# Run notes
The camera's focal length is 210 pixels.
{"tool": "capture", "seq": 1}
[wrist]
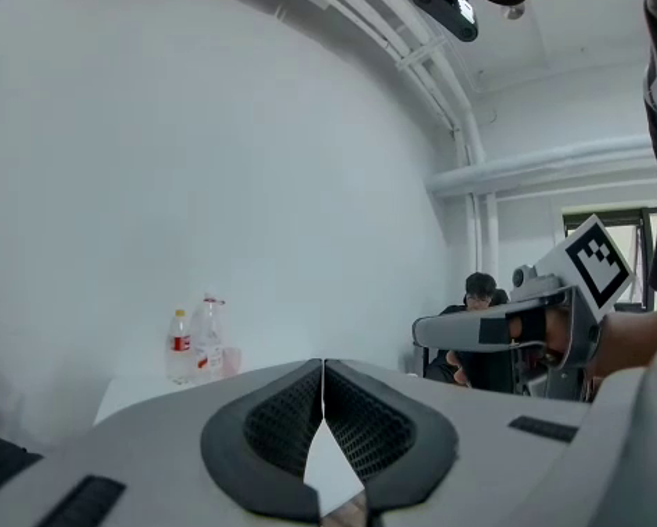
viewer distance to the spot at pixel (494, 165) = 137.0 centimetres.
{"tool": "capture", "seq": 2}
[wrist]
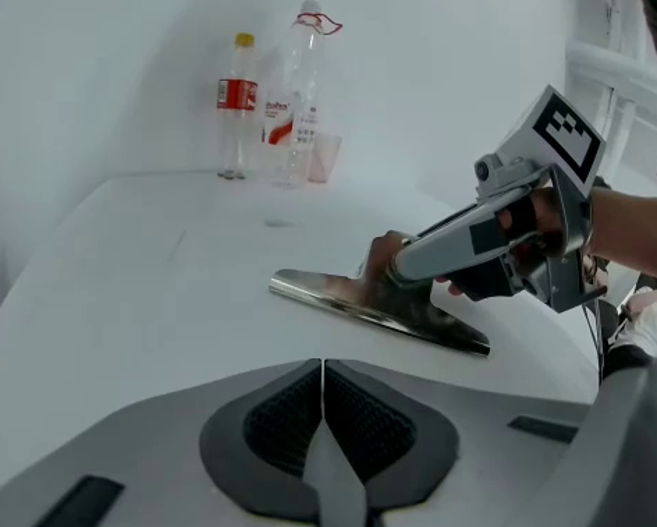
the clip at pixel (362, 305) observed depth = 14.9 centimetres.
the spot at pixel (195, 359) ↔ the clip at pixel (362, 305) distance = 11.2 centimetres.
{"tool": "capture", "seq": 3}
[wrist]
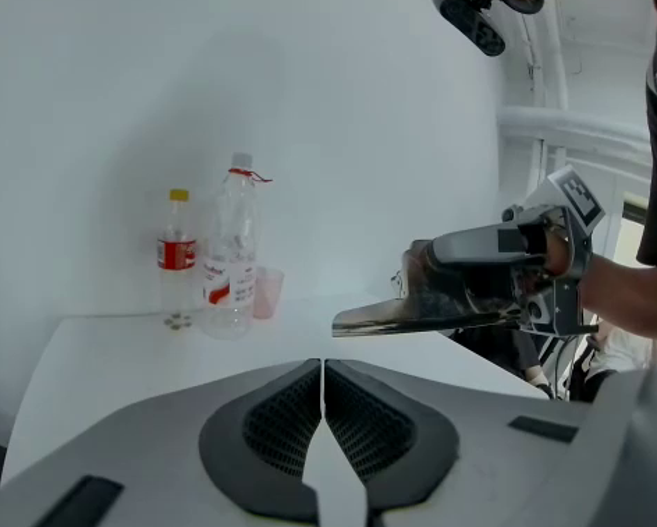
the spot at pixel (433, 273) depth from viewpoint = 17.3 centimetres.
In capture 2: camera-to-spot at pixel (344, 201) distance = 35.8 centimetres.
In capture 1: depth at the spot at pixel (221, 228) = 70.1 centimetres.
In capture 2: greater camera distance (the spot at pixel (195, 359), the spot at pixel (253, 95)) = The spot at pixel (253, 95).
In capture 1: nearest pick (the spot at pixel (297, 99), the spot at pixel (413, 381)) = The spot at pixel (413, 381).
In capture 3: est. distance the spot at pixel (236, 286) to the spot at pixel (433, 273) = 25.0 centimetres.
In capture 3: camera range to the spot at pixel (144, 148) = 21.4 centimetres.
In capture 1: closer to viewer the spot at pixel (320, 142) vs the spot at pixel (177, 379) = The spot at pixel (177, 379).
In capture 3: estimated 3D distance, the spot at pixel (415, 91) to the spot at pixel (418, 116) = 6.9 centimetres.
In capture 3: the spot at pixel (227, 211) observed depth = 26.2 centimetres.
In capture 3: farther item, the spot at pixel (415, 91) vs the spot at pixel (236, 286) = The spot at pixel (415, 91).
